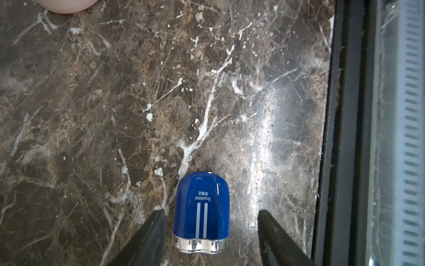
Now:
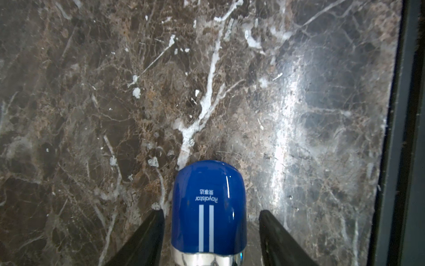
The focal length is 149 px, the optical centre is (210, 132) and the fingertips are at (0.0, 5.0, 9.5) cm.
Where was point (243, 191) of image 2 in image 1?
[228, 196]
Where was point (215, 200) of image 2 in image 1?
[208, 199]
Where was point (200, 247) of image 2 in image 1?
[196, 234]
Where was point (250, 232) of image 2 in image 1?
[231, 229]
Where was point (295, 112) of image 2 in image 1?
[265, 140]
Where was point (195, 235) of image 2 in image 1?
[193, 225]
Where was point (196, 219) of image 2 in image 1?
[194, 213]
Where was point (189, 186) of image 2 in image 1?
[190, 189]
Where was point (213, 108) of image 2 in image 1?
[208, 133]
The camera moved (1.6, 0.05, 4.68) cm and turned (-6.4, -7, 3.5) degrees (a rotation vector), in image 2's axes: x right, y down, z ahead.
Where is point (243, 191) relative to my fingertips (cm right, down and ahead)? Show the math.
Same point in image 1: (228, 196)
Lens distortion: small, but non-square pixels can throw off triangulation
Depth ≈ 10.9 cm
Right of the camera ≈ 2.4 cm
Down from the camera ≈ 4.0 cm
From the fingertips = (right, down, depth) - fingertips = (2.4, 4.0, 10.9) - (0.0, 5.0, 9.5) = (2.4, -1.0, 1.4) cm
Is that point where the fingertips would close? no
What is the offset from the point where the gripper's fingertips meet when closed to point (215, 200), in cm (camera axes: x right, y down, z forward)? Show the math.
Same point in image 1: (208, 199)
Lens distortion: small
With the camera's turn undone = (208, 199) rotated by (6.4, 7, -3.5) degrees = (229, 180)
Shift in y = 180 - 200 = -20 px
Pixels from centre = 180 - 132 = 48 px
Depth = (focal length · move down - pixels from centre · move ahead) / shift = (149 · 0.05 - 48 · 4.68) / (-20) = (7.45 - 224.64) / (-20) = -217.19 / (-20) = 10.9 cm
Right of the camera ≈ 0.3 cm
Down from the camera ≈ 4.6 cm
From the fingertips = (right, down, depth) - fingertips = (0.3, 4.6, 10.9) - (0.0, 5.0, 9.5) = (0.3, -0.4, 1.4) cm
Is that point where the fingertips would close? maybe
